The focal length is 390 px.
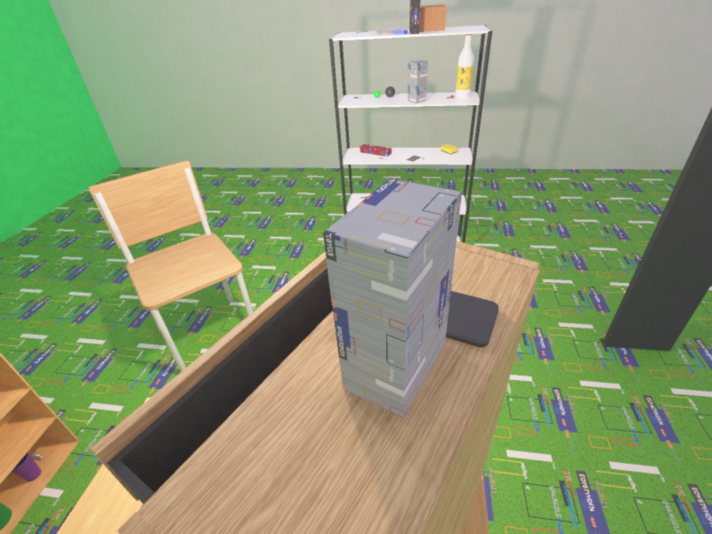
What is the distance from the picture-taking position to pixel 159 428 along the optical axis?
0.382m

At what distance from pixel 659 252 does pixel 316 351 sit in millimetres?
1675

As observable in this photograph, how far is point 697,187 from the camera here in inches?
53.38

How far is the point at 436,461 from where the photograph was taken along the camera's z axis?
30.2 centimetres

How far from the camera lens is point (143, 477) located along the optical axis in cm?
38.3

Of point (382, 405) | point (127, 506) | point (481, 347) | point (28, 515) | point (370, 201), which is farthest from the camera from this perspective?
point (28, 515)

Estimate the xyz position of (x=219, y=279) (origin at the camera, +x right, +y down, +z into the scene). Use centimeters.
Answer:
(-60.8, 5.7, 172.7)

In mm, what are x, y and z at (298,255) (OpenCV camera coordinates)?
(-389, -75, 2632)

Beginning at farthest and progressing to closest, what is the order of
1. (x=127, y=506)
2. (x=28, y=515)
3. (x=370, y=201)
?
(x=28, y=515) → (x=127, y=506) → (x=370, y=201)

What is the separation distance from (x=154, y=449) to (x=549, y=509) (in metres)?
1.422

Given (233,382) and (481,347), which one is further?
(233,382)

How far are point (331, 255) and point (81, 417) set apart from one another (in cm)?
199.4

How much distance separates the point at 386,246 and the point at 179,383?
287 mm

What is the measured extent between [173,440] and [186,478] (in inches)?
4.52

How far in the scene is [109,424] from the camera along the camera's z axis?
168.1cm

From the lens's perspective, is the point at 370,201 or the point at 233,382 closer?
the point at 370,201

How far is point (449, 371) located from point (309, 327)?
249 millimetres

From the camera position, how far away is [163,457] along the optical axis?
1.304ft

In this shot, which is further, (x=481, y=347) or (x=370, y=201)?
(x=481, y=347)

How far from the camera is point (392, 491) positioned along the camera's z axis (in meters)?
0.286

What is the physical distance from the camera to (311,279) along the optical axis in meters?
0.548

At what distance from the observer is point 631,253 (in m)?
2.439

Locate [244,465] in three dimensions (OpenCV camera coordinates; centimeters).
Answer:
(-8.9, 15.8, 30.9)
